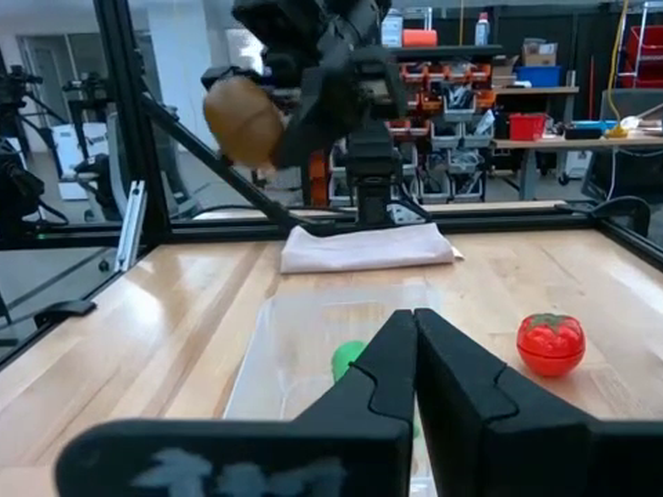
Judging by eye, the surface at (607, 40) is 3.3 meters from the camera.
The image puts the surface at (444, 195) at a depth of 2.1 meters.
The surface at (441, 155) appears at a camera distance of 2.0 meters.
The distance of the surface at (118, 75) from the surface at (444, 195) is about 1.7 meters.
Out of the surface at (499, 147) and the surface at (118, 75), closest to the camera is the surface at (118, 75).
